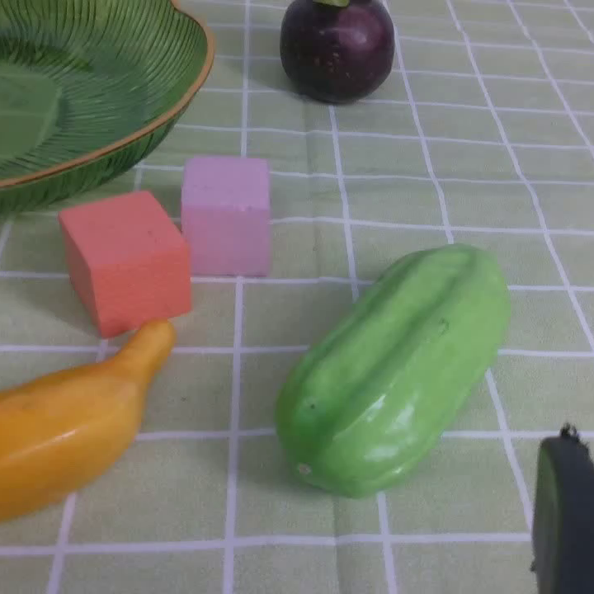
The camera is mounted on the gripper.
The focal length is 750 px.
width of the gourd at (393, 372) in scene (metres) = 0.05
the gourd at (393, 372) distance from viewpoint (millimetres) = 224
